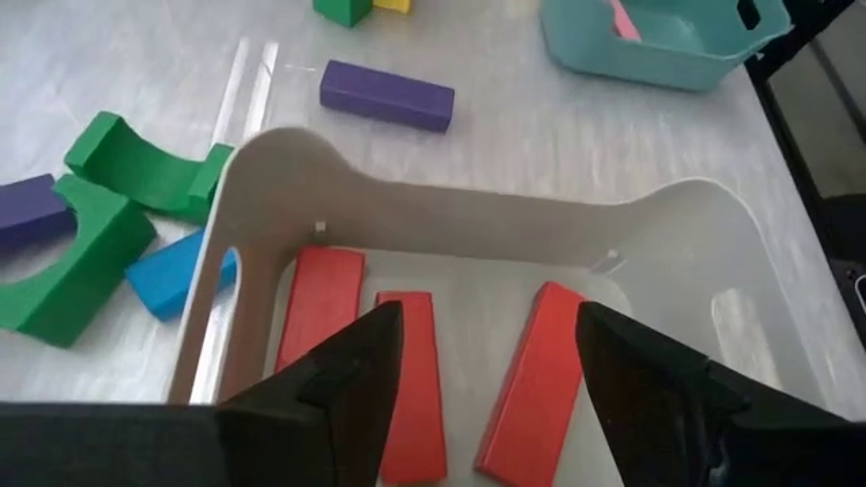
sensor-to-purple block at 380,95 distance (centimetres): 24.5
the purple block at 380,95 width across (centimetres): 2.6
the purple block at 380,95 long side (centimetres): 7.4
